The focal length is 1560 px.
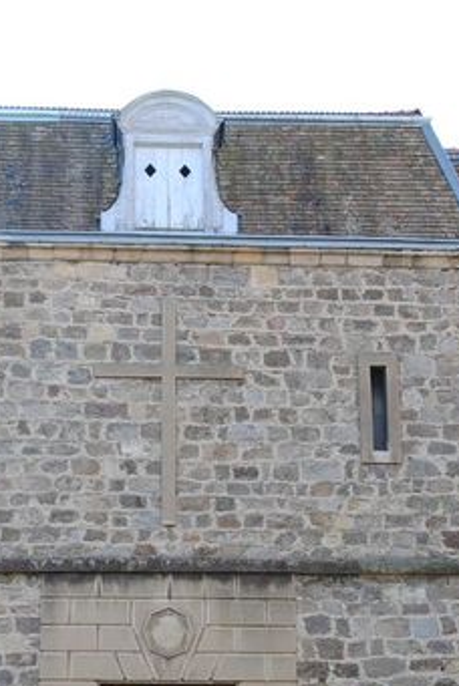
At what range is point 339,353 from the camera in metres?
15.3

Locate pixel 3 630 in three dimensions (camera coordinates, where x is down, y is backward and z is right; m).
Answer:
(2.64, -14.24, -2.07)

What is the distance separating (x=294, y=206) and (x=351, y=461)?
306 cm

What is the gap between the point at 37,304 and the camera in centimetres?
1525

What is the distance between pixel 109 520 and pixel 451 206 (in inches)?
200

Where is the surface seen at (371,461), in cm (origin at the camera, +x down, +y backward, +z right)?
(113, -1499, 135)

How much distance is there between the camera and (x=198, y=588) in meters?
14.5

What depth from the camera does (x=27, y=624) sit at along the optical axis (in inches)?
562

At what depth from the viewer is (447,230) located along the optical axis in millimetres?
16245

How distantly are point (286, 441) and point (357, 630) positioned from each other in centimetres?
189

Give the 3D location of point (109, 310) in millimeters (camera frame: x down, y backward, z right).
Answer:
(-316, -15301, -1174)

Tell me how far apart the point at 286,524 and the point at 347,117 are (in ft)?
17.8

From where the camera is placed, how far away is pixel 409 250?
1563cm

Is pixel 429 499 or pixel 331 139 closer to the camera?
pixel 429 499

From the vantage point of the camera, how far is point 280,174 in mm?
17046

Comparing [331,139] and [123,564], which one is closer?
[123,564]

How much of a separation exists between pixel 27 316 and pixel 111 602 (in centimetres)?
291

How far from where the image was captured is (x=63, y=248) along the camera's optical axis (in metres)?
15.4

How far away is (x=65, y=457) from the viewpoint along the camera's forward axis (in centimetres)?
1479

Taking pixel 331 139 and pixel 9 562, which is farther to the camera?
pixel 331 139

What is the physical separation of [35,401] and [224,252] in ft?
7.87
